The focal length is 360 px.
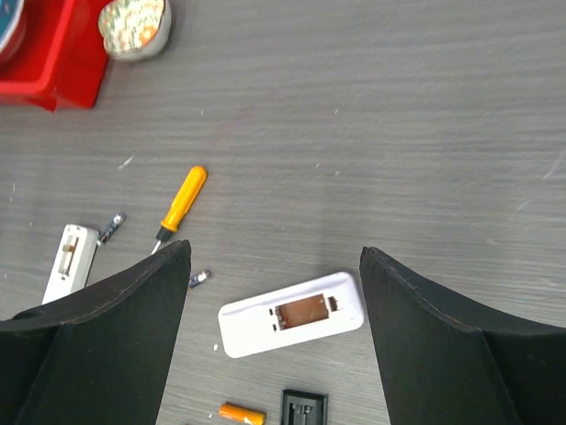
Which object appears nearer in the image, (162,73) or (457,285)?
(457,285)

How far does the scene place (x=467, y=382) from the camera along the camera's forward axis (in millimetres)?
65

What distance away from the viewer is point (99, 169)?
0.438m

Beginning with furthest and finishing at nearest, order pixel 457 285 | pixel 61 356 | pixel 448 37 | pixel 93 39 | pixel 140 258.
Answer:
pixel 93 39, pixel 140 258, pixel 448 37, pixel 457 285, pixel 61 356

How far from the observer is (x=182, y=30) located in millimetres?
438

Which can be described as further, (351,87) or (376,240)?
(351,87)

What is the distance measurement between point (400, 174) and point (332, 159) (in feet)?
0.214

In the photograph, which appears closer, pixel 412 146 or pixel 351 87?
pixel 412 146

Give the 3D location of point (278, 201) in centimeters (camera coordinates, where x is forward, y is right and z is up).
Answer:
(35.9, -0.4, 1.1)

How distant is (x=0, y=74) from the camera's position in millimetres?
513

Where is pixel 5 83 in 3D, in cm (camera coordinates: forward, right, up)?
(39.6, -31.1, 14.5)

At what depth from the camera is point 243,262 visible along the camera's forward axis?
35.8cm

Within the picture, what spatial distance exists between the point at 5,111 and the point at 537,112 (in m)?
0.656

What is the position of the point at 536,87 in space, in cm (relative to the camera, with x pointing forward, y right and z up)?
(30.6, 21.7, 10.7)

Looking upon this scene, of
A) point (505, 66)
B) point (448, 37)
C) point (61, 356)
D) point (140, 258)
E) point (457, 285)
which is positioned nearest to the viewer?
point (61, 356)

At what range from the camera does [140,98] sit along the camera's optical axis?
0.439 m

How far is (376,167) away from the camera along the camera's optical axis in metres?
0.335

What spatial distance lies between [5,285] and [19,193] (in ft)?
0.394

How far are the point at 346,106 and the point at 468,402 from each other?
1.056ft

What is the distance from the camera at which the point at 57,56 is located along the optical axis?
38.4 centimetres

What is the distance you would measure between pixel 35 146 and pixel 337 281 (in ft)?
1.459

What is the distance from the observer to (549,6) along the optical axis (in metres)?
0.316

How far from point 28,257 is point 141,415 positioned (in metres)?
0.447
